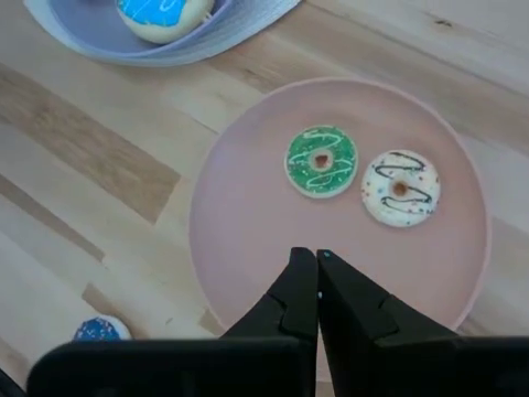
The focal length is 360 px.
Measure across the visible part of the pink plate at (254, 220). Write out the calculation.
True size ≈ 19.0 cm
Opposite edges: (192, 202), (484, 203)
Size in pixels = √((484 − 192)² + (203 − 202)²) = 292 px
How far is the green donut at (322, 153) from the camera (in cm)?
24.2
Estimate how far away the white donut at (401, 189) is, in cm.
21.7
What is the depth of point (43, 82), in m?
0.327
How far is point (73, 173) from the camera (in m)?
0.312
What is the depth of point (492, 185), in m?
0.234
